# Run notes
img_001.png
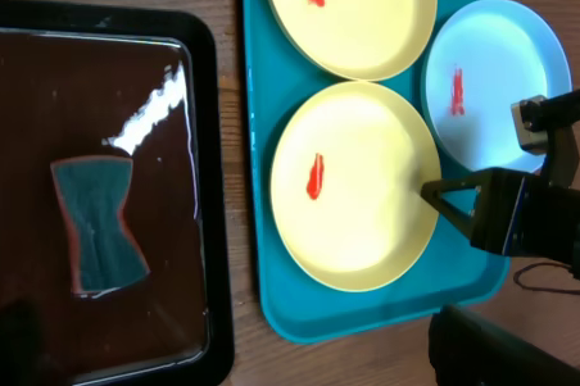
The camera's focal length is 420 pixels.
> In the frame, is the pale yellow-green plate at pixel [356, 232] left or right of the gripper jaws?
Right.
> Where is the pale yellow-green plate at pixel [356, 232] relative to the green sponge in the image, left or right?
Right.
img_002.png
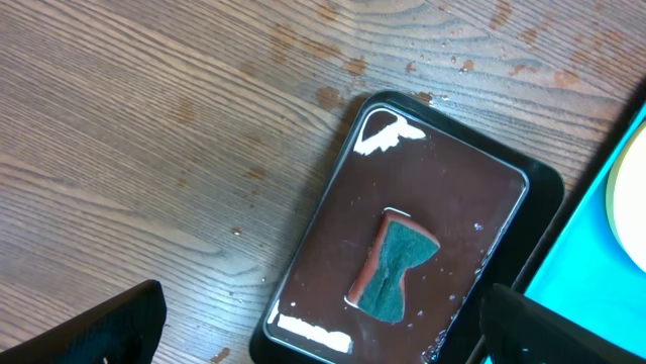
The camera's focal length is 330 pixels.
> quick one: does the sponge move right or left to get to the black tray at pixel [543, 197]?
Right.
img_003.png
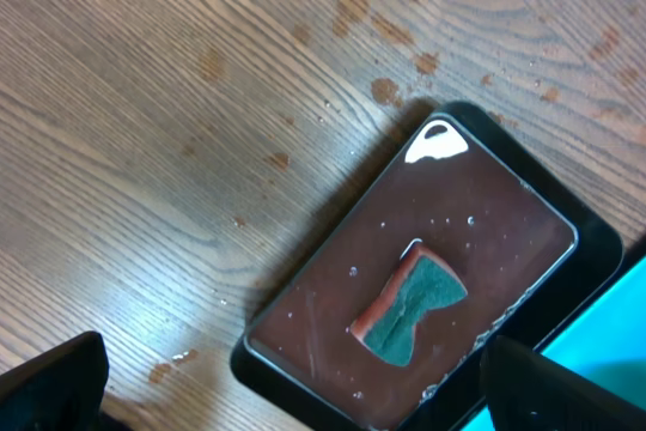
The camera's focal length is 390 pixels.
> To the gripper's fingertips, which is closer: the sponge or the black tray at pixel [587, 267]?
The sponge.
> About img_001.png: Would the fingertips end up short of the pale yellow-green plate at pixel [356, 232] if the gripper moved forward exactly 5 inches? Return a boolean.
True
